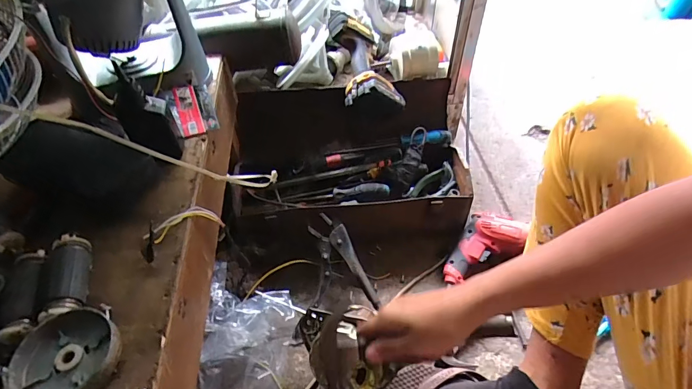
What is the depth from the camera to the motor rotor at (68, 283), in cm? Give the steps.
Edges: (69, 233), (58, 314)
Real size across the view ~ 8.2 cm
Apparent size = sqrt((69 - 58)**2 + (314 - 233)**2) = 82 px
Focal length ~ 390 px
Depth = focal length * real size / apparent size = 390 * 8.2 / 82 = 39.0 cm
